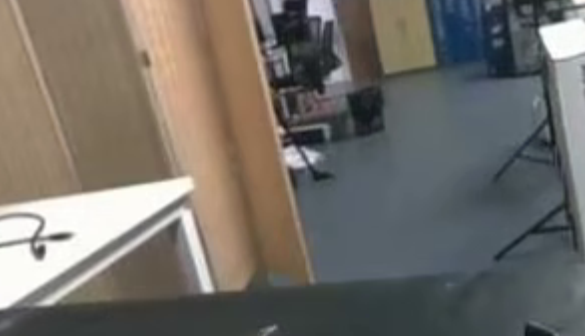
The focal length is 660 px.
pixel 76,49-pixel 552,41 closer to camera	Pixel 552,41.
pixel 76,51-pixel 248,335 closer to camera	Pixel 248,335.
sensor-to-pixel 142,291 distance	2.51 m.
depth reading for pixel 124,103	2.25 m.
pixel 142,93 distance from lens	2.19 m.
Euclidean distance pixel 248,335 to pixel 142,291	1.97 m.
